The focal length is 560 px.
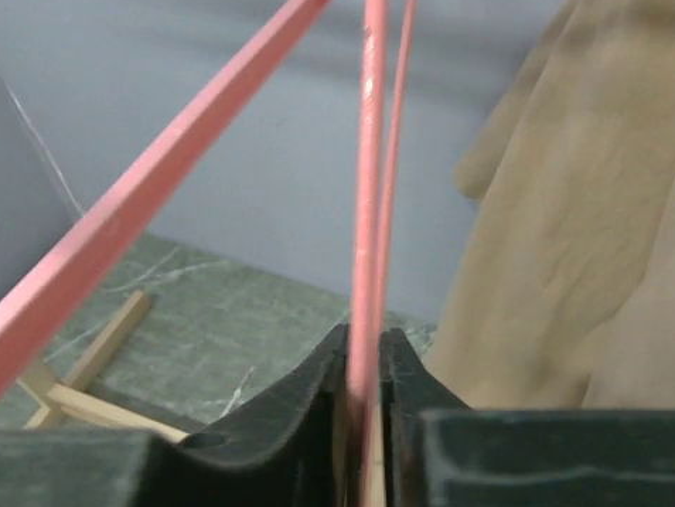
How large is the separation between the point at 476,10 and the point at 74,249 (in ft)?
0.98

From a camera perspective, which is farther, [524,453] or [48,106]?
[48,106]

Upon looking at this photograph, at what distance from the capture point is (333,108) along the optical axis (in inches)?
18.09

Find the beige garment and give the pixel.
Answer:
(661, 218)

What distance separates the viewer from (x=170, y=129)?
182 millimetres

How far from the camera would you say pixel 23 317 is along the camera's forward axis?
13.8cm

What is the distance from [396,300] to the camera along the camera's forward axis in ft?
1.98

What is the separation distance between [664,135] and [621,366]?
11.0cm

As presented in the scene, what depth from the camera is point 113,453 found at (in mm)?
39

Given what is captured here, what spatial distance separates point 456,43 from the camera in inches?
14.74

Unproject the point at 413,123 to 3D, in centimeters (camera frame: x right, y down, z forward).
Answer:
(6.0, -10.1, 43.6)

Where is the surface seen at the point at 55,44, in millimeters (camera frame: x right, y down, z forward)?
(-258, -192, 540)

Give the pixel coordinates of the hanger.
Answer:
(374, 147)

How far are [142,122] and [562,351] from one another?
0.45 metres

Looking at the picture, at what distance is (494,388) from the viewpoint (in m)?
0.41

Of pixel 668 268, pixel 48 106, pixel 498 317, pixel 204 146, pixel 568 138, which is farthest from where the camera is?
pixel 48 106

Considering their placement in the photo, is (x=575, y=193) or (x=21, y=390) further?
(x=21, y=390)

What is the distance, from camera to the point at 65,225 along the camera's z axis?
0.73m

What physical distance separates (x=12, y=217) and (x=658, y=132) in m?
0.66
